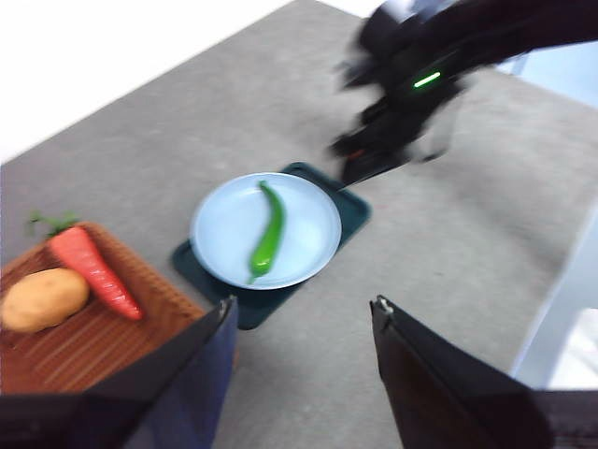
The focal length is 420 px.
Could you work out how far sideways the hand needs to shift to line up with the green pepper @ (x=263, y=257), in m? left 0.057
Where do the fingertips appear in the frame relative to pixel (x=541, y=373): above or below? Above
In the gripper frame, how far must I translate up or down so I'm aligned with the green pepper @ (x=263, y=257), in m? down 0.163
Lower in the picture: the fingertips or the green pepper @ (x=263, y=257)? The fingertips
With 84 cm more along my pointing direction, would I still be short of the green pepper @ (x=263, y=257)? Nope
